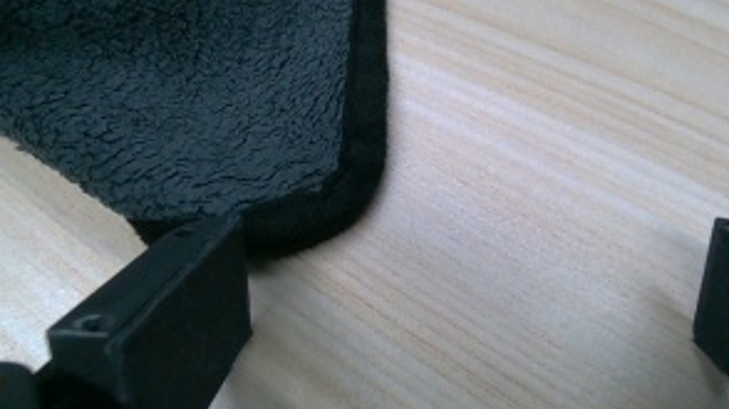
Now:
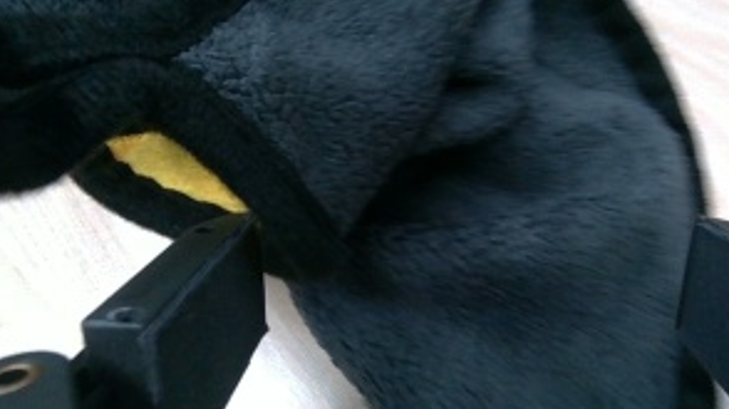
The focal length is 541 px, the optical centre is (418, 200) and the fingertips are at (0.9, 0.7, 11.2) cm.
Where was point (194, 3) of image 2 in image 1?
out of view
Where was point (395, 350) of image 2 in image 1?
[39, 86]
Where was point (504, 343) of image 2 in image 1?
[172, 71]
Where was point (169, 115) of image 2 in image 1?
out of view
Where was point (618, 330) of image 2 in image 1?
[290, 42]
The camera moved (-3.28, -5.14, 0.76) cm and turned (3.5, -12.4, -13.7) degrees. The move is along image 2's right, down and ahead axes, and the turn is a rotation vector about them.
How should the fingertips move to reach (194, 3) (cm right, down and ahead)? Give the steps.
Match in image 1: out of view, so can't triangulate
Depth ≈ 8.1 cm
Right of the camera = (x - centre x) * depth / focal length = (194 - 418) * 8.1 / 541 = -3.4 cm
Down from the camera = (y - centre y) * depth / focal length = (3 - 200) * 8.1 / 541 = -2.9 cm
Offset = (right, down, depth) - fingertips = (-3.4, -2.9, 8.1) - (0.9, 0.7, 11.2) = (-4.3, -3.6, -3.1) cm
Between the fingers? no
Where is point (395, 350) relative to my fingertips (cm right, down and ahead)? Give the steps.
Match in image 1: (39, 86)
Lens distortion: small
With the camera's turn undone = (39, 86) rotated by (-3.5, 12.4, 13.7) degrees = (224, 67)
Parallax in y = 67 - 350 = -283 px
Pixels from centre = 67 - 200 = -133 px
Depth = (focal length * move down - pixels from centre * move ahead) / parallax = (541 * (-5.14) - (-133) * 0.76) / (-283) = (-2780.74 - (-101.08)) / (-283) = -2679.66 / (-283) = 9.5 cm
Right of the camera = (x - centre x) * depth / focal length = (395 - 418) * 9.5 / 541 = -0.4 cm
Down from the camera = (y - centre y) * depth / focal length = (350 - 200) * 9.5 / 541 = 2.6 cm
Offset = (right, down, depth) - fingertips = (-0.4, 2.6, 9.5) - (0.9, 0.7, 11.2) = (-1.3, 1.9, -1.7) cm
Between the fingers? maybe
